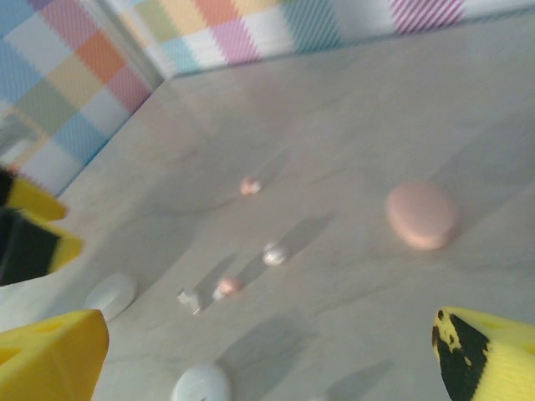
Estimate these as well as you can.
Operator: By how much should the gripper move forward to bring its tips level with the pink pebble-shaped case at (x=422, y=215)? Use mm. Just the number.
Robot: 154
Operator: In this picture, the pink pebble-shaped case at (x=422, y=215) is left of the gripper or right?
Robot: right
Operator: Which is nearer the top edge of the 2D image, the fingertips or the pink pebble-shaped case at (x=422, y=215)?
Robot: the pink pebble-shaped case at (x=422, y=215)
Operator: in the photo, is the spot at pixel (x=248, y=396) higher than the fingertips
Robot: no
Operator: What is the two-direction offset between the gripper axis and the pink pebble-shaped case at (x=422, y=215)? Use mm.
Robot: right by 120; down by 48
